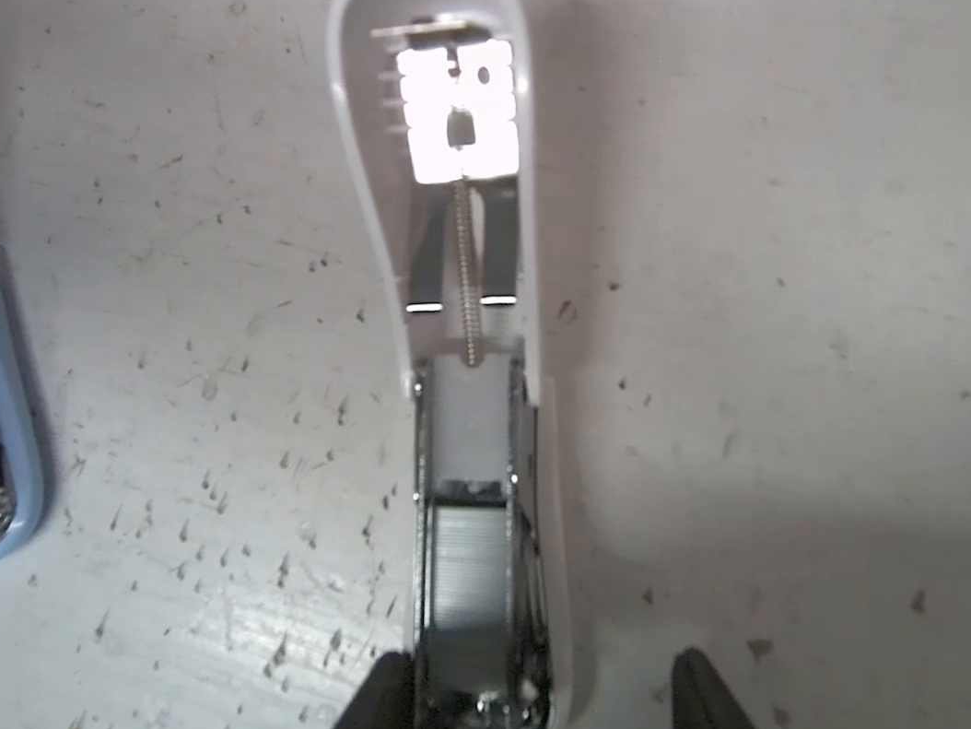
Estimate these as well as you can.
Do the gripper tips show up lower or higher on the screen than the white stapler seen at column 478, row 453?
lower
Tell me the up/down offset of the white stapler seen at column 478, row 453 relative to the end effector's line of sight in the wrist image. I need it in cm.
up: 2.8 cm
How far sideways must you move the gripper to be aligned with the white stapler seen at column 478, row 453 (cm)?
left: 0.9 cm
